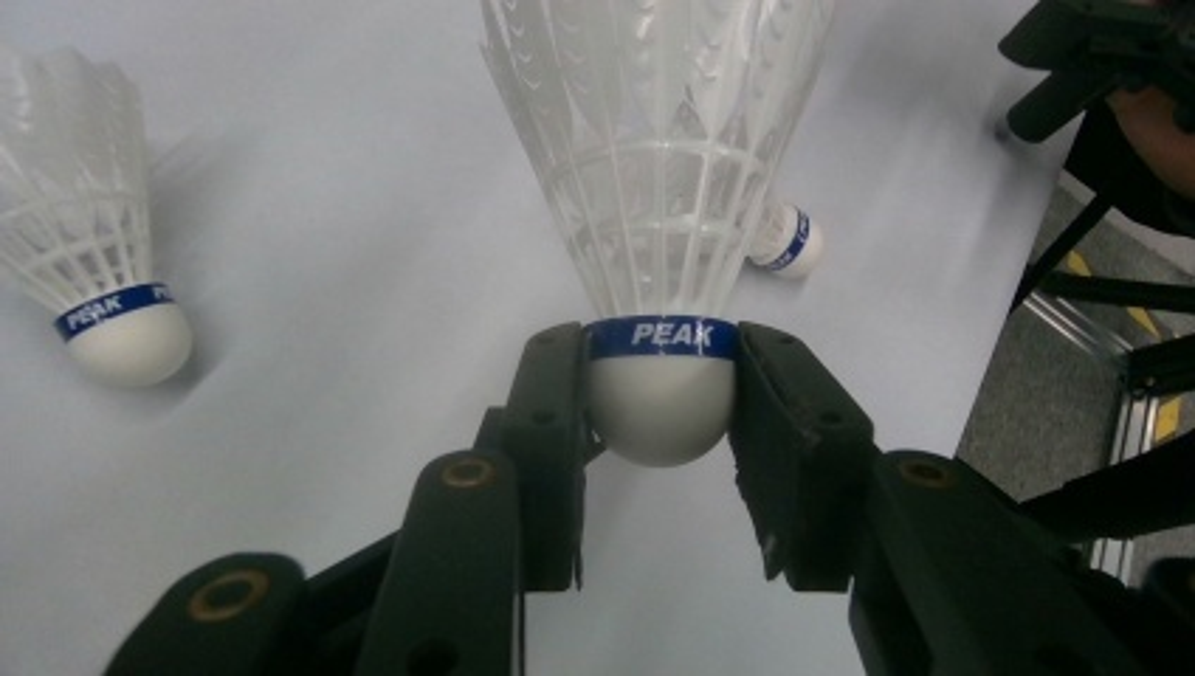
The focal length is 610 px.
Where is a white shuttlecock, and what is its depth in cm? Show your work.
Position in the image: (71, 133)
Endpoints: (41, 57), (114, 381)
Size in pixels = sqrt((114 - 41)^2 + (381 - 57)^2) = 332 px
Physical size ≈ 7.8 cm
Depth = focal length * physical size / size in pixels = 610 * 7.8 / 332 = 14.3 cm
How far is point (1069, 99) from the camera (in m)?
0.28
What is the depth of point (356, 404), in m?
0.19
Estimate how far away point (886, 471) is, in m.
0.07
